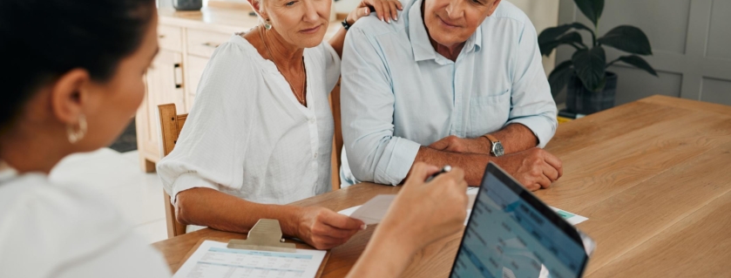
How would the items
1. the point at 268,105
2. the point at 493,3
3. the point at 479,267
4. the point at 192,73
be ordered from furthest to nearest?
the point at 192,73 → the point at 493,3 → the point at 268,105 → the point at 479,267

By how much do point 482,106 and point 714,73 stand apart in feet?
7.51

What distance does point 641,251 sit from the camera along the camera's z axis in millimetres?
1276

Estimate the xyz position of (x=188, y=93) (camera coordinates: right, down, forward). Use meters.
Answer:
(-0.96, -0.25, 3.69)

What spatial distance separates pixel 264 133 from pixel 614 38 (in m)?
2.53

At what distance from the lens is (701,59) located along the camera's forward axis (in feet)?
11.9

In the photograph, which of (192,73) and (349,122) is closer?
(349,122)

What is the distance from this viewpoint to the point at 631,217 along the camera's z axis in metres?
1.43

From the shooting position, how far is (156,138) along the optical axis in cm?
395

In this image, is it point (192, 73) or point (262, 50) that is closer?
point (262, 50)

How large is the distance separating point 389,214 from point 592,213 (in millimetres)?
735

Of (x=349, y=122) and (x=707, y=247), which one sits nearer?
(x=707, y=247)

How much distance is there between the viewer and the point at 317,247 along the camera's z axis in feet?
4.13

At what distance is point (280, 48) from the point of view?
1.63 m

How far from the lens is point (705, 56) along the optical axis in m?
3.63

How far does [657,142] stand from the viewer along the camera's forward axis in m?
1.96

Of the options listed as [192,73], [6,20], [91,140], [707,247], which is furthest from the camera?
[192,73]

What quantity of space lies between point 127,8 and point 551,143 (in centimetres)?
155

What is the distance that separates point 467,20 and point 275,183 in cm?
66

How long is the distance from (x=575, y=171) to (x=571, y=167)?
0.03 m

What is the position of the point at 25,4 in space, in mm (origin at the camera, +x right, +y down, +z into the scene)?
(-303, -120, 604)

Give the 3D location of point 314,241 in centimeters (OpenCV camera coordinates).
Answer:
(-9, 19, 125)

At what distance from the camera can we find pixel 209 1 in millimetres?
4328
